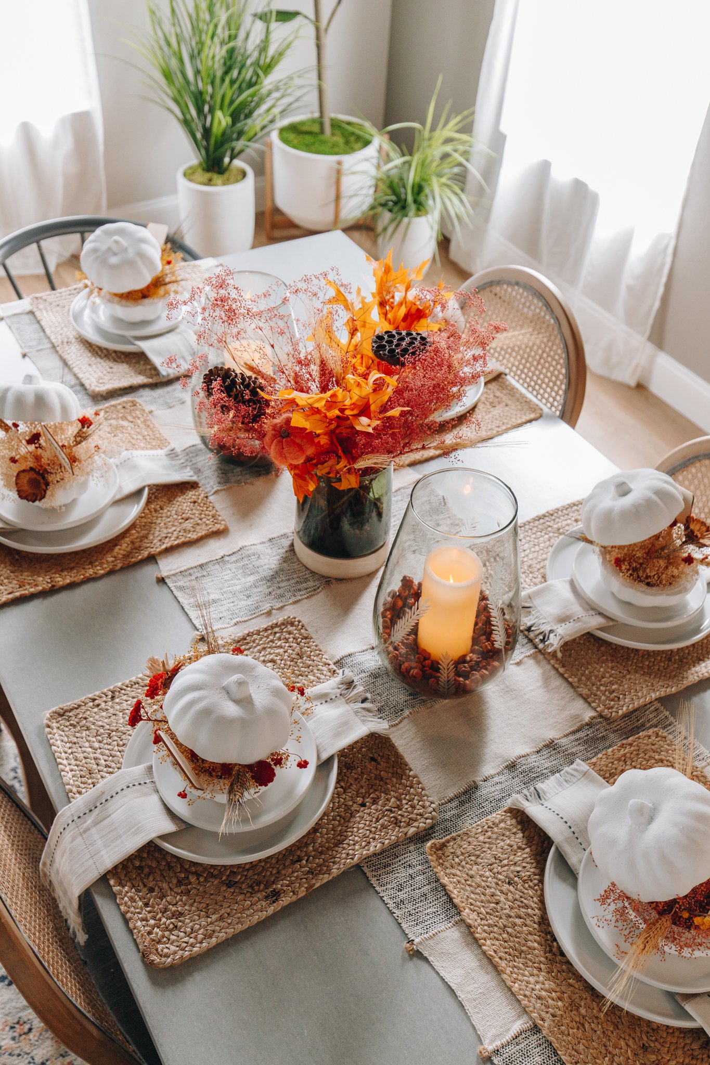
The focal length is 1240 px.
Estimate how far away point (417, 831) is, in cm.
156.3
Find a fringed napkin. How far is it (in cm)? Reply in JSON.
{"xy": [145, 809], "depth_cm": 152.1}
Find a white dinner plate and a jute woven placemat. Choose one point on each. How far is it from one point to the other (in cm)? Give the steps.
White dinner plate: at (242, 840), depth ≈ 152.3 cm
Jute woven placemat: at (262, 886), depth ≈ 149.8 cm
Difference in the image plane ≈ 5.6 cm
Depth difference = 152.3 − 149.8 = 2.5 cm
Total distance = √(difference in the image plane² + depth difference²) = √(5.6² + 2.5²) = 6.1 cm
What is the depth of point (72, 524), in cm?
188.8
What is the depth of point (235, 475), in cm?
207.8
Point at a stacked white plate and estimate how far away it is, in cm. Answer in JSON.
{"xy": [256, 814], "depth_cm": 152.0}
